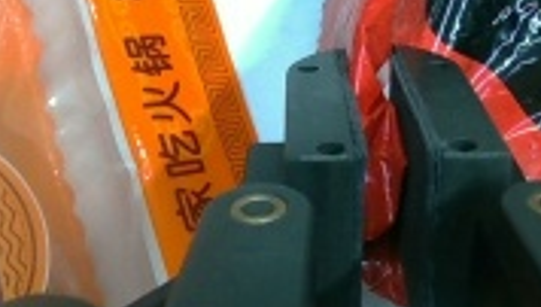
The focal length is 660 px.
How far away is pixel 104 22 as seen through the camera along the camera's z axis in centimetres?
11.3

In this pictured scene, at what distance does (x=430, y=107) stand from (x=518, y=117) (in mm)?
23

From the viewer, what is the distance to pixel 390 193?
0.306 feet

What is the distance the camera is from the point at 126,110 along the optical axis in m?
0.109

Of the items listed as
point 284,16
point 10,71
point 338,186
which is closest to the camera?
point 338,186

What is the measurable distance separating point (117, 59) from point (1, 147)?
2.5 cm

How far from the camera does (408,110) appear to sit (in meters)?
0.089

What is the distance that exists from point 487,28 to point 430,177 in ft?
0.127

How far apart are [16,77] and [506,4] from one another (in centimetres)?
7.8

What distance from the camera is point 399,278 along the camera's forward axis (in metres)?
0.094

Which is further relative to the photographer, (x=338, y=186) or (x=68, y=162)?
(x=68, y=162)

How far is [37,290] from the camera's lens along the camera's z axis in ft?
0.289

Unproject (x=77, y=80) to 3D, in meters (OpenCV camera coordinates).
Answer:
(-0.031, -0.012, 0.111)

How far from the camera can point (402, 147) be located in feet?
0.304

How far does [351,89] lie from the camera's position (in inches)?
3.76

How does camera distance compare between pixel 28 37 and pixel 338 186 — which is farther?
pixel 28 37

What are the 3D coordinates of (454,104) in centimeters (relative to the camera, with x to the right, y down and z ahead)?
(2.5, -0.7, 8.8)

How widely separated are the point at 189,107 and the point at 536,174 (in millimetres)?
58

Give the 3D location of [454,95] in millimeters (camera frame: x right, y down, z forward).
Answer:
(26, -8, 90)

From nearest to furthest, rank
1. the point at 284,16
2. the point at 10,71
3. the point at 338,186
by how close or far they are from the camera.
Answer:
the point at 338,186
the point at 10,71
the point at 284,16

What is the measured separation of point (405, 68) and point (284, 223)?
3.6cm

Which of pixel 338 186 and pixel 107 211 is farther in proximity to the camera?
pixel 107 211

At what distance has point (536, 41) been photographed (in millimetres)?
104
